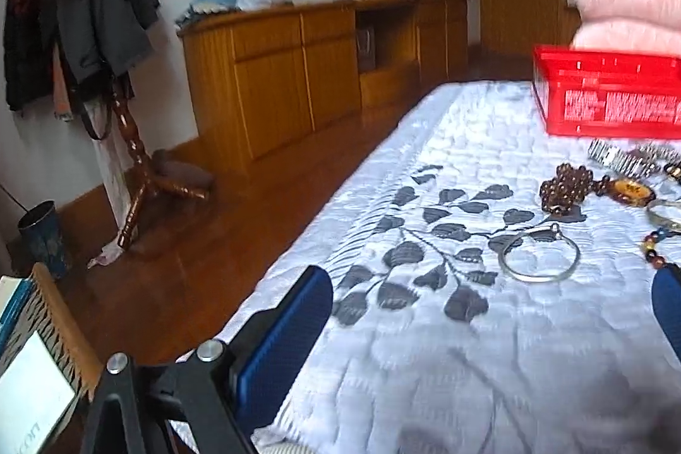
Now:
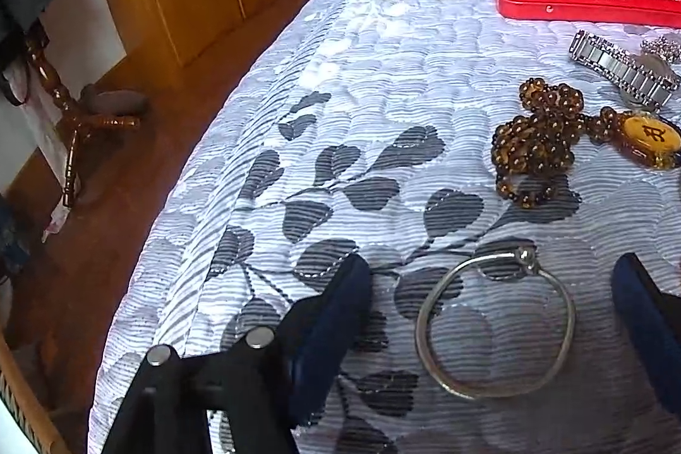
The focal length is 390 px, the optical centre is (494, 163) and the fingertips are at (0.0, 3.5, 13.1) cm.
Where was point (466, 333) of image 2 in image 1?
[524, 258]
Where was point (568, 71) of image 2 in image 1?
[587, 163]
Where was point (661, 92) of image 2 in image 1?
[639, 169]
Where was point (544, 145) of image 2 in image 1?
[567, 190]
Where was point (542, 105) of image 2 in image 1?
[568, 176]
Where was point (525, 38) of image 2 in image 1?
[563, 146]
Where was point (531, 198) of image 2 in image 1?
[560, 212]
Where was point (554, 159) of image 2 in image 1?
[573, 196]
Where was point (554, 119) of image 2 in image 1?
[575, 181]
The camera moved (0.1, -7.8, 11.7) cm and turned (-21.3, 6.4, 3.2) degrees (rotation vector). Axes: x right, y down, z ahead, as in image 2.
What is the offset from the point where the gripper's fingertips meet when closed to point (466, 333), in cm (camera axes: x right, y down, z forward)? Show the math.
Match in image 1: (524, 258)
Lens distortion: small
Without the rotation = (524, 258) rotated by (21.3, -6.4, -3.2) degrees = (481, 110)
Disparity in y = 110 - 333 = -223 px
Pixels from centre = 110 - 163 = -53 px
Depth = (focal length * move down - pixels from centre * move ahead) / disparity = (390 * (-7.8) - (-53) * 11.7) / (-223) = (-3042 - (-620.1)) / (-223) = -2421.9 / (-223) = 10.9 cm
Right of the camera ≈ -0.8 cm
Down from the camera ≈ 5.1 cm
From the fingertips = (right, down, depth) - fingertips = (-0.8, 5.1, 10.9) - (0.0, 3.5, 13.1) = (-0.8, 1.6, -2.2) cm
Between the fingers? yes
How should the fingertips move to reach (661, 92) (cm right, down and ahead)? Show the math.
Match in image 1: (639, 169)
Lens distortion: significant, but it mostly cancels in the depth
Without the rotation = (639, 169) rotated by (21.3, -6.4, -3.2) degrees = (595, 13)
Disparity in y = 13 - 92 = -79 px
Pixels from centre = 13 - 163 = -150 px
Depth = (focal length * move down - pixels from centre * move ahead) / disparity = (390 * (-7.8) - (-150) * 11.7) / (-79) = (-3042 - (-1755)) / (-79) = -1287 / (-79) = 16.3 cm
Right of the camera ≈ 7.5 cm
Down from the camera ≈ -3.2 cm
From the fingertips = (right, down, depth) - fingertips = (7.5, -3.2, 16.3) - (0.0, 3.5, 13.1) = (7.5, -6.7, 3.2) cm
Between the fingers? no
